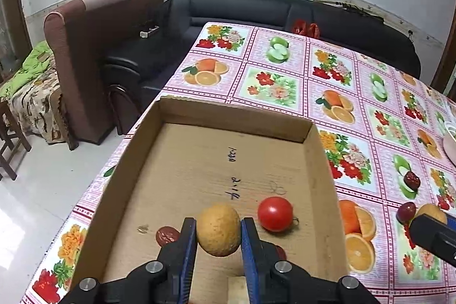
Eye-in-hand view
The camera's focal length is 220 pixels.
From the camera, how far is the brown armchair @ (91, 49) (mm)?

about 960 mm

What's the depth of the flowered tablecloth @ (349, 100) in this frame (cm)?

about 36.6 cm

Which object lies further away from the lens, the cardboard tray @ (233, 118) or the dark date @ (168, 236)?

the cardboard tray

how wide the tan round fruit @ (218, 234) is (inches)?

about 0.9 in

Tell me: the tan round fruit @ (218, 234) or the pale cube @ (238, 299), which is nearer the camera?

the tan round fruit

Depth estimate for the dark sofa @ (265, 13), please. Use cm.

about 113.7 cm

